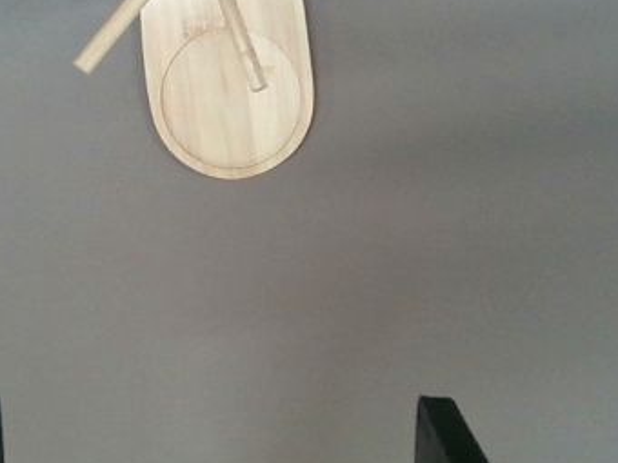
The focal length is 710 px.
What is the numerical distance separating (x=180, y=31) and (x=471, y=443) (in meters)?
0.489

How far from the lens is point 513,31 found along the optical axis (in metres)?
0.596

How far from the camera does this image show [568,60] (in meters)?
0.609

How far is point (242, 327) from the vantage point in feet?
2.174

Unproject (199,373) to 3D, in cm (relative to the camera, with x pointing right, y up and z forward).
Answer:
(-10.5, -13.3, 67.4)

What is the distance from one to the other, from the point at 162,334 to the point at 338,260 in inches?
7.00

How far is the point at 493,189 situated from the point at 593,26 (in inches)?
6.34

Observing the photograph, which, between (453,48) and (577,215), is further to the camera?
(577,215)

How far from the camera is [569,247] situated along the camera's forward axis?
2.182 feet

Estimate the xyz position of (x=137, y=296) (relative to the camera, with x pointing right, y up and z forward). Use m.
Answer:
(-0.158, -0.060, 0.643)

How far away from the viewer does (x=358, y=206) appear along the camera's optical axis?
0.634 metres

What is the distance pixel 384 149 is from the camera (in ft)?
2.031

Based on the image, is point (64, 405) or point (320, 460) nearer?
point (64, 405)

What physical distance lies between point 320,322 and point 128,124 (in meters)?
0.253

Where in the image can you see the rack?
(217,31)

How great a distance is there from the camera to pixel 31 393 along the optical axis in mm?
665

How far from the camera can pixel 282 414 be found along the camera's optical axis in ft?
2.284

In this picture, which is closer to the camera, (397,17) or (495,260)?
(397,17)
